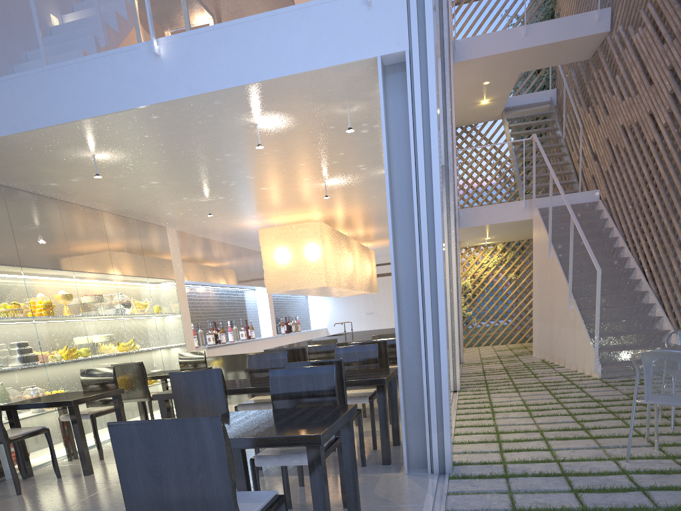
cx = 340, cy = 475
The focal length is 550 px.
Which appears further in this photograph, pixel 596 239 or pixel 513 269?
pixel 513 269

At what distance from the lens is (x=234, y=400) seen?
4.01 meters

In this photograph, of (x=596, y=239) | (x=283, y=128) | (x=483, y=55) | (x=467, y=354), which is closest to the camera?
(x=283, y=128)

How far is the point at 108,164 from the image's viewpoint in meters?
2.25

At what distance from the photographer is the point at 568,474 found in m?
1.71

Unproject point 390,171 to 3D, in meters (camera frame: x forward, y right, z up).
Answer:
(1.67, 0.15, 0.93)

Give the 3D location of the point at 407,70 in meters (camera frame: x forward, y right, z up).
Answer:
(1.53, 0.19, 1.13)

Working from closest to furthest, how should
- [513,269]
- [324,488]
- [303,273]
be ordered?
[324,488] → [303,273] → [513,269]

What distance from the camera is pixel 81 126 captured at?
182 centimetres

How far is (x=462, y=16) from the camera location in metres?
6.20

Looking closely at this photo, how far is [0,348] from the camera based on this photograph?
2.35m

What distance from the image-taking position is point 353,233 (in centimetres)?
479

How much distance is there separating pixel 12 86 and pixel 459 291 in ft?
13.1

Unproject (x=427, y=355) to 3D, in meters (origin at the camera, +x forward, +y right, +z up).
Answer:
(1.75, 0.28, 0.38)

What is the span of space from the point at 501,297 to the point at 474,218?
6.75 ft

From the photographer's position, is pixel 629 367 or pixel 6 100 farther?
pixel 629 367

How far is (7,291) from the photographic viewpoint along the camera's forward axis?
2391 mm

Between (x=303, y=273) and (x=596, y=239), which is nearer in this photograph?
(x=303, y=273)

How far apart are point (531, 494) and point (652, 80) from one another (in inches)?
157

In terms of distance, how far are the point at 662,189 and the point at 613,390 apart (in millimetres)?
1682

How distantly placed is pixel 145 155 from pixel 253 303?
10.9 ft

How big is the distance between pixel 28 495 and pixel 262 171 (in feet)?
5.85

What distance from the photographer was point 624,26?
4.22 m
